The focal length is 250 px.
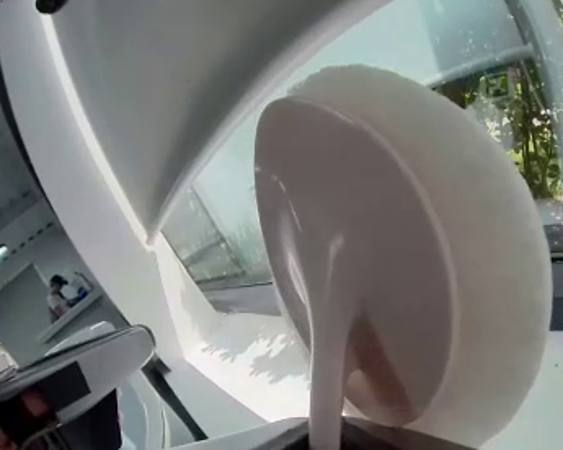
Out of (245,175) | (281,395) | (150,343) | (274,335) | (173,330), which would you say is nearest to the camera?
(150,343)

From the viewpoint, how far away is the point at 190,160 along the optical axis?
304mm

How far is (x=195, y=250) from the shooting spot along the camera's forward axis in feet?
4.179

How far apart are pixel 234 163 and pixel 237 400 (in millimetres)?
721

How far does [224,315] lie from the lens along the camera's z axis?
786 millimetres

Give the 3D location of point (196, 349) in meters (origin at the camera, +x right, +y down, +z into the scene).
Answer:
(-0.255, 0.344, 0.639)

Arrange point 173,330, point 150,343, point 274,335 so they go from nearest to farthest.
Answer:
1. point 150,343
2. point 274,335
3. point 173,330

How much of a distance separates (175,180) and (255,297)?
0.386 m

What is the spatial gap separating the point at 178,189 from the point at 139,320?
0.461m

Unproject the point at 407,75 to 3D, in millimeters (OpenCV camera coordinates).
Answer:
(218, -291, 413)

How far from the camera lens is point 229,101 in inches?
8.51

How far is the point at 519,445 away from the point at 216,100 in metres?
0.397

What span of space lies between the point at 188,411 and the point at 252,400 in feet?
0.564

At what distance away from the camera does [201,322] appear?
0.693 m

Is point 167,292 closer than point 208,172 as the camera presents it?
Yes

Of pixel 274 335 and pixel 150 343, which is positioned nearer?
pixel 150 343

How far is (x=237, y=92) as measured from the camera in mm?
205

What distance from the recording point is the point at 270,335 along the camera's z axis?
1.621 ft

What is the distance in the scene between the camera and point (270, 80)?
0.580 ft

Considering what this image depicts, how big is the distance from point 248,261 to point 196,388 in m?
0.578

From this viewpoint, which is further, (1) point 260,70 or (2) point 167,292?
(2) point 167,292

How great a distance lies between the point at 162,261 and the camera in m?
0.686

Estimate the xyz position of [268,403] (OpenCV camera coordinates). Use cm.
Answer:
(-2.7, 25.5, 29.8)
